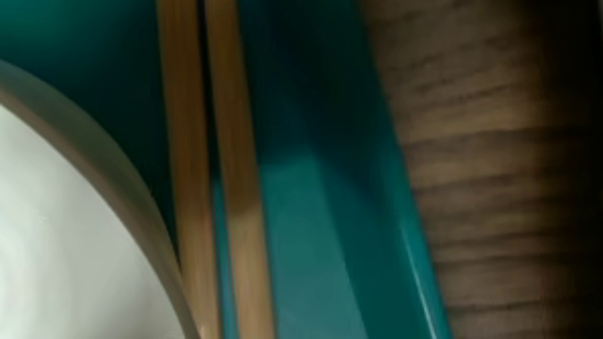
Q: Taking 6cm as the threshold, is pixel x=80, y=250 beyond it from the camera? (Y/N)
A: Y
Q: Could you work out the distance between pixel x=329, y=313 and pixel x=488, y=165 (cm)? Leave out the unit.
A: 4.3
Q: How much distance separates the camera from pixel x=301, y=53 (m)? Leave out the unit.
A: 0.119
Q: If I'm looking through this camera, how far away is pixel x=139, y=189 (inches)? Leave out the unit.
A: 5.0
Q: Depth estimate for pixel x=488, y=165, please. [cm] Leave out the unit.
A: 13.1
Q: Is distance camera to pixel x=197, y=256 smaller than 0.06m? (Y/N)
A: N
